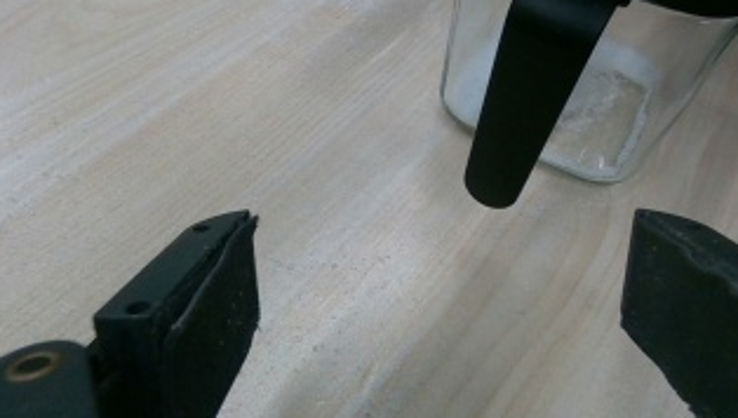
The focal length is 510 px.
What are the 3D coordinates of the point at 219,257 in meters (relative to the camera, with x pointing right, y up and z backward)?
(-0.023, -0.008, -0.082)

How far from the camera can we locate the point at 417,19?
0.208 m

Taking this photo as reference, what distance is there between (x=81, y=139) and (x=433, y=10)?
14.1 cm

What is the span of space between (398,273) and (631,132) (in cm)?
7.8

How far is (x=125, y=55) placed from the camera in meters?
0.191

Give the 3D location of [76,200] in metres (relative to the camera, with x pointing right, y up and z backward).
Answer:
(-0.086, 0.002, -0.156)

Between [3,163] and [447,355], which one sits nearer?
[447,355]

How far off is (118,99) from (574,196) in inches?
6.15

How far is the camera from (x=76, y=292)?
140 mm

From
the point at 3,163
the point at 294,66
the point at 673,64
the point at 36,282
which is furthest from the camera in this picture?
the point at 294,66

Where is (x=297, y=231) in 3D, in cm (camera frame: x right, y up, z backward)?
(-2.1, -0.7, -15.2)

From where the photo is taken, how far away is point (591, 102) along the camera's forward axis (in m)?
0.136

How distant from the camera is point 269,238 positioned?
0.150 metres

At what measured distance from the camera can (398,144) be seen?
6.73 inches

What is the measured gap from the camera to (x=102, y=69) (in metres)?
0.186

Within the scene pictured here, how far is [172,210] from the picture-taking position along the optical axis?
0.155 m

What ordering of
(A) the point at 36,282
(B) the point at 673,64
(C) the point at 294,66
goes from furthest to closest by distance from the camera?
(C) the point at 294,66 → (A) the point at 36,282 → (B) the point at 673,64

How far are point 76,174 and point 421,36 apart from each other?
13.1cm

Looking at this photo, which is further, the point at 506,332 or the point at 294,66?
the point at 294,66

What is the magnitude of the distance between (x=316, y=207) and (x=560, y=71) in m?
0.082

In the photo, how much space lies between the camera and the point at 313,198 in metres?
0.158

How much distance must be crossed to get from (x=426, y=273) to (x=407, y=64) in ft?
0.288
